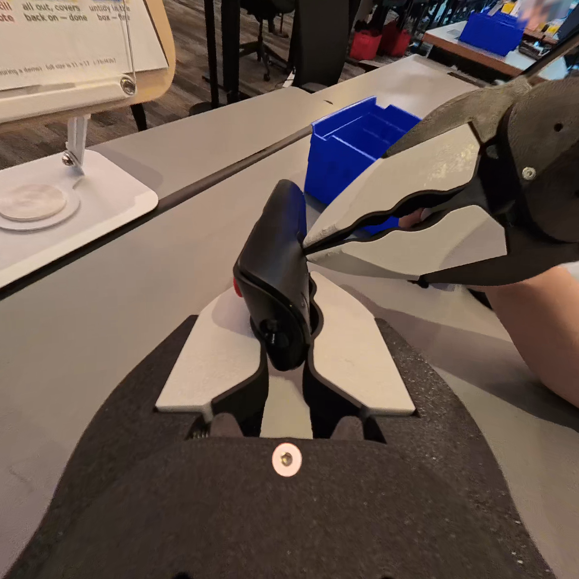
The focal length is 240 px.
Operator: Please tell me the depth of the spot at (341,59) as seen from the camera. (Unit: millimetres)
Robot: 1233mm
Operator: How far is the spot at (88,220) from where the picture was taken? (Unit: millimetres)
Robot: 290mm
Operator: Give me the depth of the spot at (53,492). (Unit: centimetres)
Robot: 16.7cm
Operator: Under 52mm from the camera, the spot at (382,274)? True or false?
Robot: False
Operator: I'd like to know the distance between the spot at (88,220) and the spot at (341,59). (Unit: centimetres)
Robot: 152.4cm
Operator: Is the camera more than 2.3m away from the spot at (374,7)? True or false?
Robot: True
